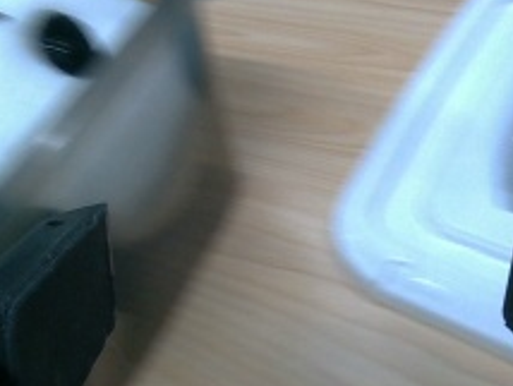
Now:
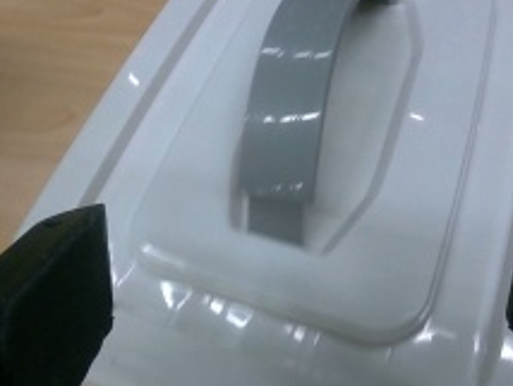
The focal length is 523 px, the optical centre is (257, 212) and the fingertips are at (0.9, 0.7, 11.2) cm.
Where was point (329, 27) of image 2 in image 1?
out of view
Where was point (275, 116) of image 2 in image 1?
out of view
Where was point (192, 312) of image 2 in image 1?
[472, 262]
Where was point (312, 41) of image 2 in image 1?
out of view
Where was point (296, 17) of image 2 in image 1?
out of view
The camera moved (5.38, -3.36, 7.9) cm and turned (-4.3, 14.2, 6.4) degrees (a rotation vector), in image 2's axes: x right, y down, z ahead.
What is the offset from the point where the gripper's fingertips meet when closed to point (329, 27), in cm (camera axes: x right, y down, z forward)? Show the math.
Match in image 1: out of view, so can't triangulate
Depth ≈ 15.8 cm
Right of the camera = (x − centre x) × depth / focal length = (329 − 257) × 15.8 / 523 = 2.2 cm
Down from the camera = (y − centre y) × depth / focal length = (27 − 212) × 15.8 / 523 = -5.6 cm
From the fingertips = (right, down, depth) − fingertips = (2.2, -5.6, 15.8) − (0.9, 0.7, 11.2) = (1.3, -6.3, 4.6) cm
Would the fingertips close on that exact spot? no
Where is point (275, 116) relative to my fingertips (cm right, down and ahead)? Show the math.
Match in image 1: out of view, so can't triangulate
Depth ≈ 15.5 cm
Right of the camera = (x − centre x) × depth / focal length = (275 − 257) × 15.5 / 523 = 0.5 cm
Down from the camera = (y − centre y) × depth / focal length = (116 − 212) × 15.5 / 523 = -2.8 cm
From the fingertips = (right, down, depth) − fingertips = (0.5, -2.8, 15.5) − (0.9, 0.7, 11.2) = (-0.4, -3.5, 4.3) cm
Would the fingertips close on that exact spot? no
